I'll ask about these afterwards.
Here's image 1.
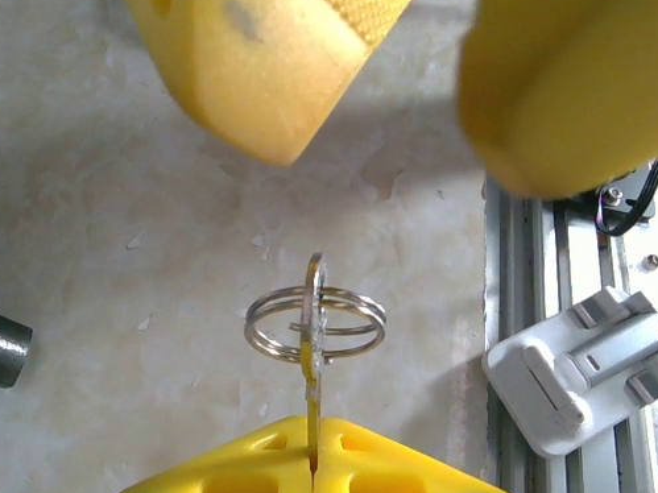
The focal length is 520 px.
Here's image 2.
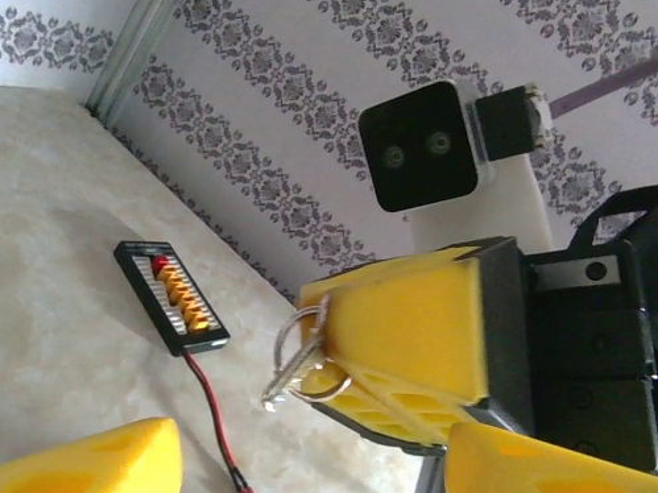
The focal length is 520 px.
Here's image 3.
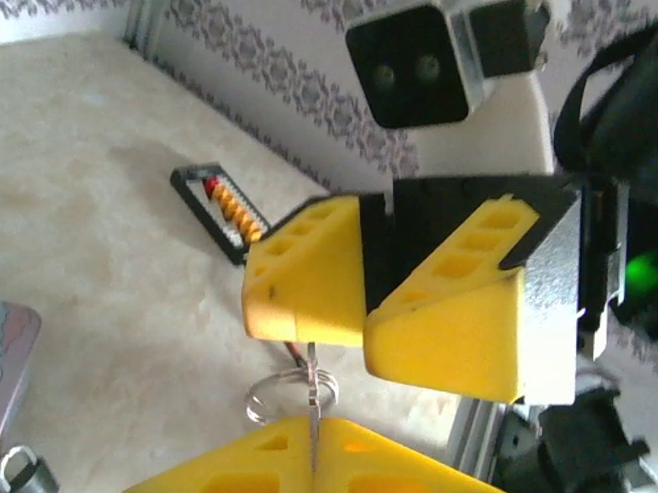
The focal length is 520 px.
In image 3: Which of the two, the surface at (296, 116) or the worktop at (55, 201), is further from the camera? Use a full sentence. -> Of the surface at (296, 116) and the worktop at (55, 201), the camera is farther from the surface at (296, 116).
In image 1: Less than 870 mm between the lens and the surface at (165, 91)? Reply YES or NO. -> YES
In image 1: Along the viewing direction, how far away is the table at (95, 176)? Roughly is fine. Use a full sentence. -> The depth of the table at (95, 176) is 320 mm.
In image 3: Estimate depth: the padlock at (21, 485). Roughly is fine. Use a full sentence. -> The estimated depth of the padlock at (21, 485) from the camera is 306 mm.
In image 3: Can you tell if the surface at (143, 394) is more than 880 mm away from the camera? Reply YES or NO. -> NO
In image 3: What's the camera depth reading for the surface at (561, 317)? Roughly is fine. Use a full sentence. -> Seen from the camera, the surface at (561, 317) lies at a depth of 138 mm.
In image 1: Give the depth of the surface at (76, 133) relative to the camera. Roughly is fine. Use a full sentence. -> The surface at (76, 133) lies at roughly 333 mm from the camera.
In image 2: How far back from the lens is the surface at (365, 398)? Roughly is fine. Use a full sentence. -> The distance from the camera to the surface at (365, 398) is 127 mm.
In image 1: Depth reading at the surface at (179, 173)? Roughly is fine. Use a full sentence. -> From where the picture was taken, the surface at (179, 173) is about 330 mm away.
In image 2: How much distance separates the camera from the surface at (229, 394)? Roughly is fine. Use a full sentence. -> The depth of the surface at (229, 394) is 500 mm.
